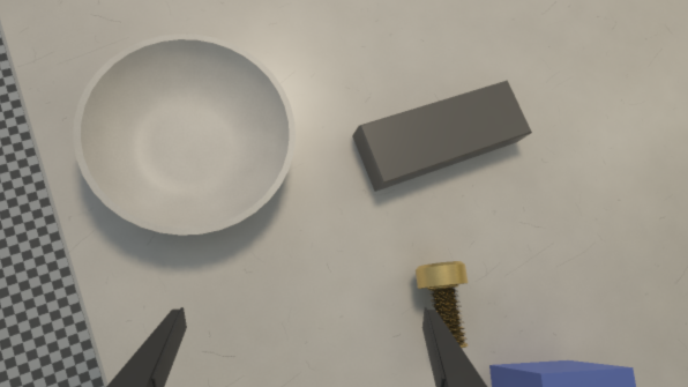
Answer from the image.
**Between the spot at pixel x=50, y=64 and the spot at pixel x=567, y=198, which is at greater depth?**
spot at pixel x=567, y=198

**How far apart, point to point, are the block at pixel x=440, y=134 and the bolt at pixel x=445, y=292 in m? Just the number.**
0.082

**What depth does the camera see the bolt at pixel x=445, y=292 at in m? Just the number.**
0.242

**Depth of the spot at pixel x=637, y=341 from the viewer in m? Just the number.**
0.277

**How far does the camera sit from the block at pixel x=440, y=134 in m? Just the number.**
0.264

